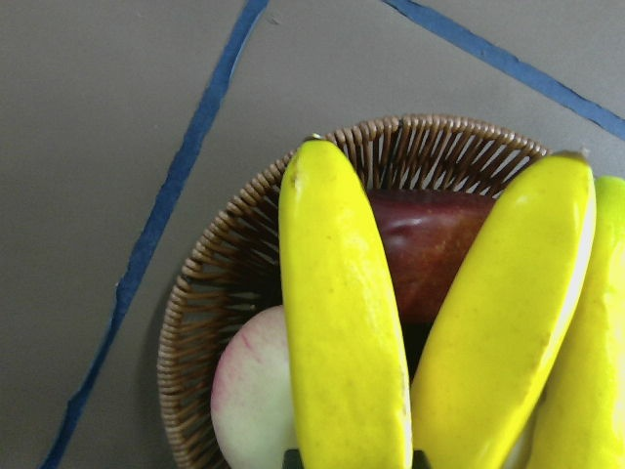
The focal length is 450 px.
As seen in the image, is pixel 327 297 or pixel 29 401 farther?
pixel 29 401

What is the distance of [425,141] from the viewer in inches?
7.92

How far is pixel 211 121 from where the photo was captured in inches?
8.87

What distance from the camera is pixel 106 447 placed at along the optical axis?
240 mm

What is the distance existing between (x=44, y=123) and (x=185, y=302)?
11.3 centimetres

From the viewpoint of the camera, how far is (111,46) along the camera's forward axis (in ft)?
0.71

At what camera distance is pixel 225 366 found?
7.35 inches

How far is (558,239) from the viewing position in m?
0.15

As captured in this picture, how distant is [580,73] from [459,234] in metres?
0.14

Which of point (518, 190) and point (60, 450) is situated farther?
point (60, 450)

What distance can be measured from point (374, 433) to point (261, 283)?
0.12 metres

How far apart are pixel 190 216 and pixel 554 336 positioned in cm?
16.9

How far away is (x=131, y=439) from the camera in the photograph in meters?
0.24

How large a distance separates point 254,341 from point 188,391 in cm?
4.7

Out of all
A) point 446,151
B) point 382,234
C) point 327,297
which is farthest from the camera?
point 446,151

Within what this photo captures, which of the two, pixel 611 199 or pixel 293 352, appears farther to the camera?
pixel 611 199

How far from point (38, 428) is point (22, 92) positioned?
0.17 meters

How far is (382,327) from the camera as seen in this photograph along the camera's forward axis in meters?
0.12

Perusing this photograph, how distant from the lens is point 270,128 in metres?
0.23

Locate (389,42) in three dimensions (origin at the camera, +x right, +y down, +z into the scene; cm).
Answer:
(3.9, -9.7, 23.1)

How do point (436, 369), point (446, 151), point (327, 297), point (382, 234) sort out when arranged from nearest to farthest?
point (327, 297), point (436, 369), point (382, 234), point (446, 151)

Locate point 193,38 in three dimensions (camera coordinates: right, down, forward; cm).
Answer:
(-5.8, -9.5, 21.9)

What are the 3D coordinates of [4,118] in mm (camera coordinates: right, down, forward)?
(-147, -54, 214)
